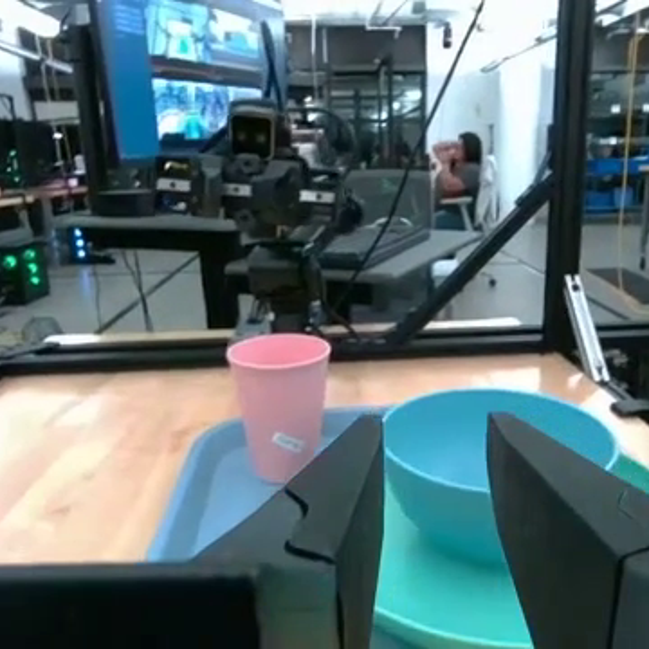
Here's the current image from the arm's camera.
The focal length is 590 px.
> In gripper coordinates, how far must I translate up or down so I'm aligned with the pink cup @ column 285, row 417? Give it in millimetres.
The up/down offset of the pink cup @ column 285, row 417 from the tool axis, in the end effector's frame, is 161 millimetres down.
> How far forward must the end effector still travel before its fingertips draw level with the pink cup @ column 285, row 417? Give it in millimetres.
In the pointing direction, the distance still to close between the jaws and the pink cup @ column 285, row 417 is 305 millimetres.
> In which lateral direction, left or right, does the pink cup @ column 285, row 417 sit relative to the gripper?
Relative to the gripper, the pink cup @ column 285, row 417 is on the left.
